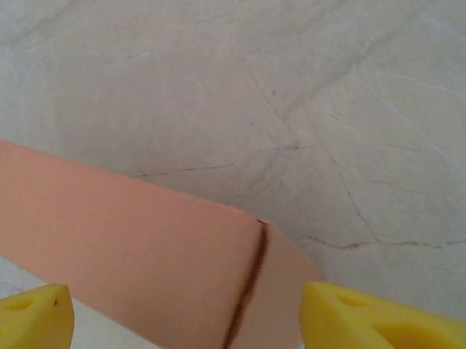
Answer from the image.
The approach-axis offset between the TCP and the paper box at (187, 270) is 0.014 m.
